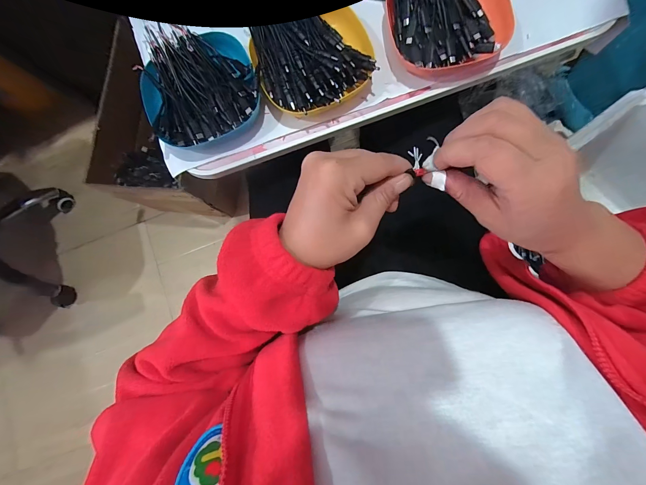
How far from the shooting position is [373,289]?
29.6cm

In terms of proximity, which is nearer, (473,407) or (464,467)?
(464,467)

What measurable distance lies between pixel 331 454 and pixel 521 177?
19.6 centimetres

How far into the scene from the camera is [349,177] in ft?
0.600

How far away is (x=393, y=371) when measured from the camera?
0.195 m

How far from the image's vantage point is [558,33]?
0.344m

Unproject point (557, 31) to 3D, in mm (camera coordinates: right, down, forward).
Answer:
(283, -255, 344)

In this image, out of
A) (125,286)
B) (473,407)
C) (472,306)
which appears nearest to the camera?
(473,407)

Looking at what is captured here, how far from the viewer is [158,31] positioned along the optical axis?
34.3 cm

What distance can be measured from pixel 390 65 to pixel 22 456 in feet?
5.600

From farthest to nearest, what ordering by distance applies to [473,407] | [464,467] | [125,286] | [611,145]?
[125,286]
[611,145]
[473,407]
[464,467]

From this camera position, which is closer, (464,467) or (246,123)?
(464,467)

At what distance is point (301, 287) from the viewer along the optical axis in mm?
208

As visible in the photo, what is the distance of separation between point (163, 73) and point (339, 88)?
0.216 m

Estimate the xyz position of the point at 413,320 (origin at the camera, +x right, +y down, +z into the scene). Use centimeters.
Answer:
(7.3, 6.2, 22.9)

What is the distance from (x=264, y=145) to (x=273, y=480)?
0.324 meters

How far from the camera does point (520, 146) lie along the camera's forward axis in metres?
0.172

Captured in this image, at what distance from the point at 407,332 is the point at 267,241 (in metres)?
0.127

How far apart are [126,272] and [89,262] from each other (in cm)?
10.5

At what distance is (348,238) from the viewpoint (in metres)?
0.198

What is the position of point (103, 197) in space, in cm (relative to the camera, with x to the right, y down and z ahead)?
(-70.6, -14.3, 91.6)

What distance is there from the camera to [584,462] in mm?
146
